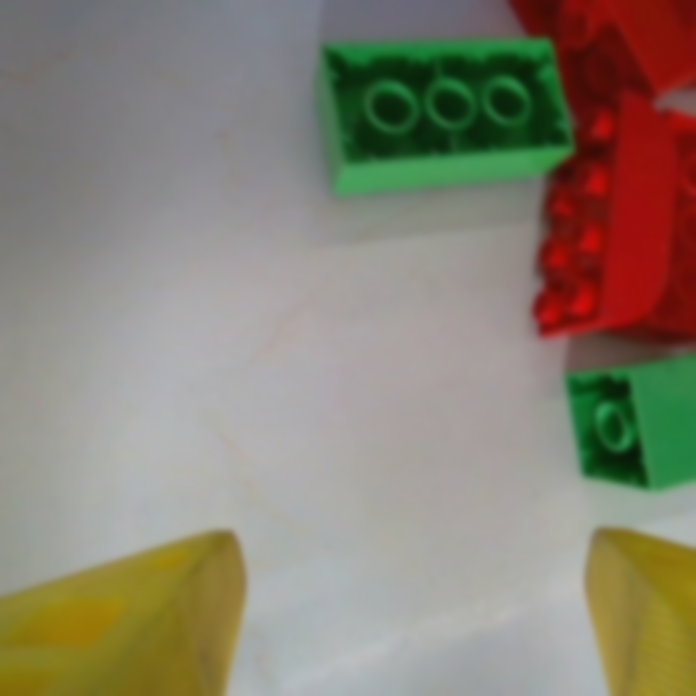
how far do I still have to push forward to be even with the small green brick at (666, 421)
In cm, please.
Approximately 5.0 cm.
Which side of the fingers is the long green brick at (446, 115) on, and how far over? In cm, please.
Best guess: 0.9 cm to the right.
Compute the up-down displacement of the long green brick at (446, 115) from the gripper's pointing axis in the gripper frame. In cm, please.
Nudge it 6.2 cm up.
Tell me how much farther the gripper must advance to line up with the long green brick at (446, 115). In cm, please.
9.4 cm or so.
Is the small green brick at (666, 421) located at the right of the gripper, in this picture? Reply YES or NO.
YES
